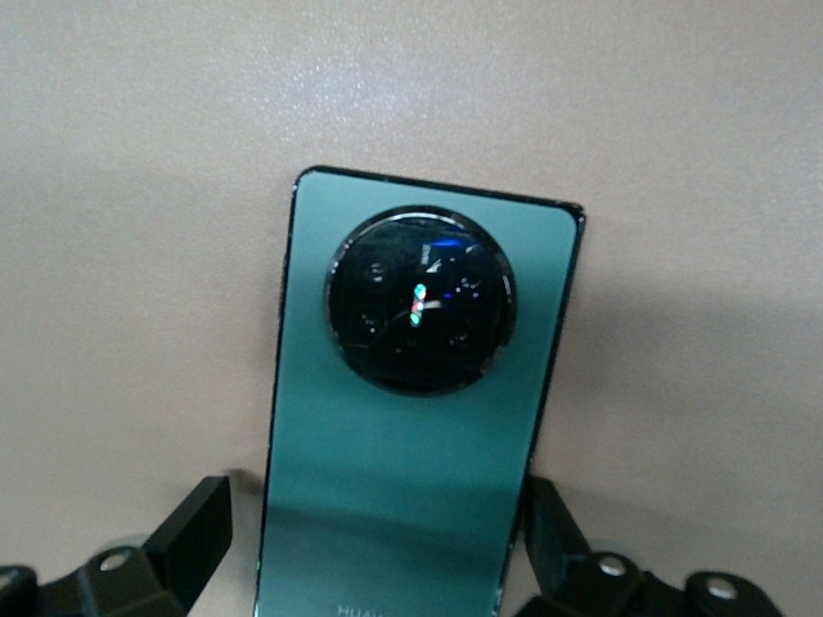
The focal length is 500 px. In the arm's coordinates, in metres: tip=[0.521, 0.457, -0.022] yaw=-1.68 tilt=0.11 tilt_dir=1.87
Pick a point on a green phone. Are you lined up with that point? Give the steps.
Green phone: pixel (427, 288)
Going straight down, the gripper lands at: (381, 491)
Error right in the image ~ 0.017 m
Error up in the image ~ 0.071 m
Image right, in the arm's axes = (cos(yaw), sin(yaw)) = (cos(-1.68), sin(-1.68)) = (-0.109, -0.994)
Image up, in the arm's axes = (-sin(yaw), cos(yaw)) = (0.994, -0.109)
Move = error right * image right + error up * image up = 0.017 * (-0.109, -0.994) + 0.071 * (0.994, -0.109) = (0.069, -0.025) m
Target = tip + move = (0.521, 0.457) + (0.069, -0.025) = (0.590, 0.432) m
Length of the move = sqrt(0.069**2 + (-0.025)**2) = 0.073 m
Lined up (within 0.02 m)? 0.073 >= 0.02, so no
